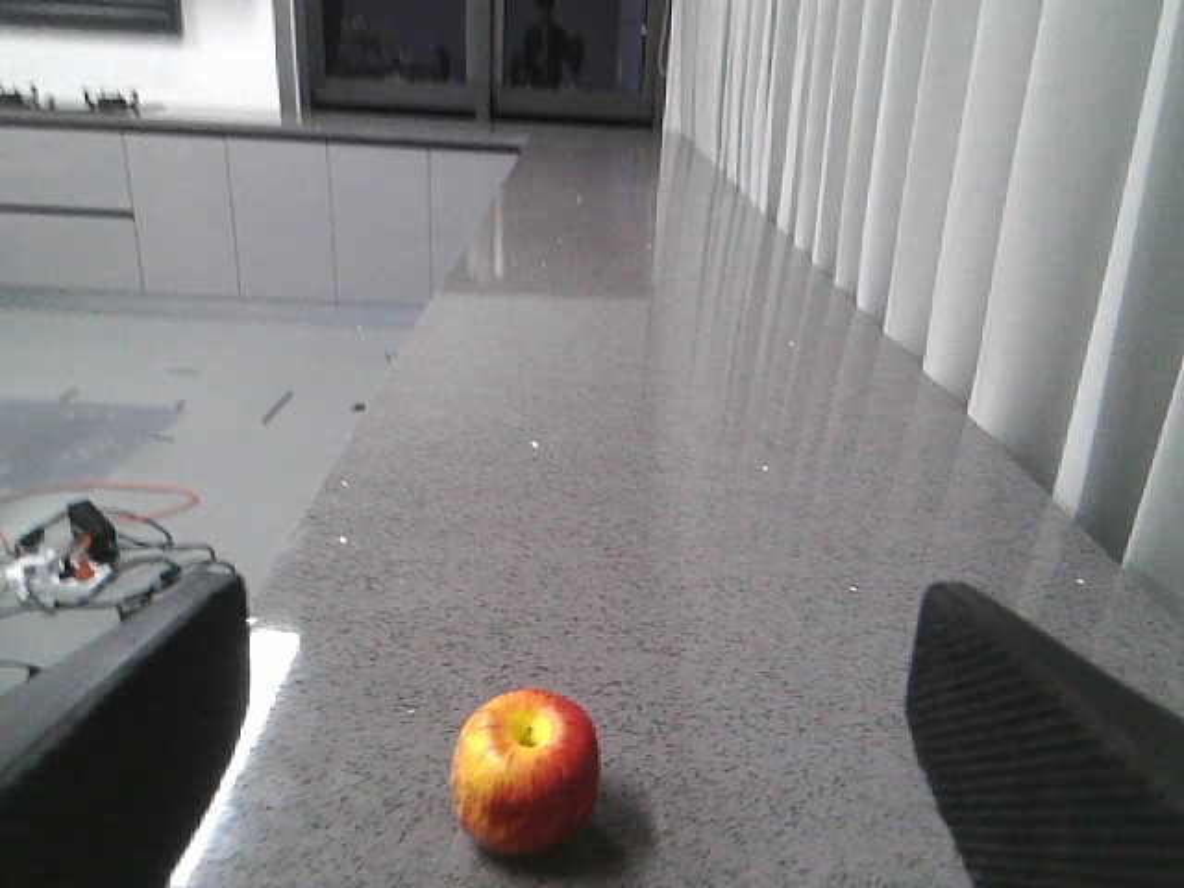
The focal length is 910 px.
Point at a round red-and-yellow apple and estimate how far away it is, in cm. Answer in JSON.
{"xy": [528, 753], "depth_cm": 42.5}
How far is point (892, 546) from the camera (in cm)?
74.6
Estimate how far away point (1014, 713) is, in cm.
9.7
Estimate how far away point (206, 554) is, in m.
2.261
